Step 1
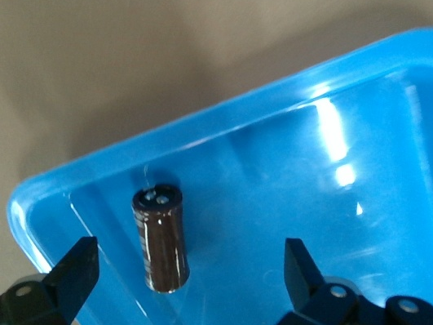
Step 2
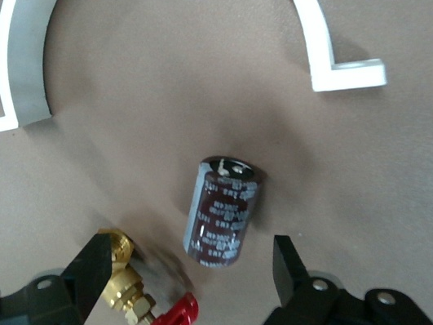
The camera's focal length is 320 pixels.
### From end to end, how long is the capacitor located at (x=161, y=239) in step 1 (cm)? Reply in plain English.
6.7 centimetres or so.

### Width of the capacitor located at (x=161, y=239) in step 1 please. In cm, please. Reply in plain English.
Around 2.6 centimetres, I'd say.

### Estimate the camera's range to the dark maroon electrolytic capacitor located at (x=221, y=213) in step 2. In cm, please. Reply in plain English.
Depth: 14.2 centimetres.

